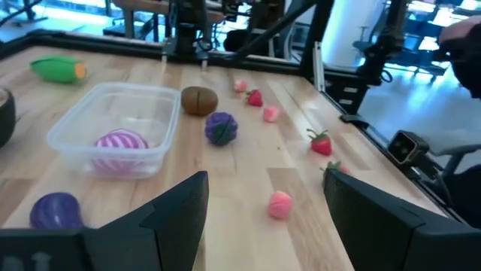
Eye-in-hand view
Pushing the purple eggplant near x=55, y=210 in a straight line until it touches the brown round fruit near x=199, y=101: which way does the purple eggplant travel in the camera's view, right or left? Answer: Right.
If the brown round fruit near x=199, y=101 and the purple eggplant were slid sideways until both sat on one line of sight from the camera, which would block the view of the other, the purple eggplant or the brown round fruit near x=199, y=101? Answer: The purple eggplant.
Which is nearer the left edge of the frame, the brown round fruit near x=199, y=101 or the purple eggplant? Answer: The purple eggplant.
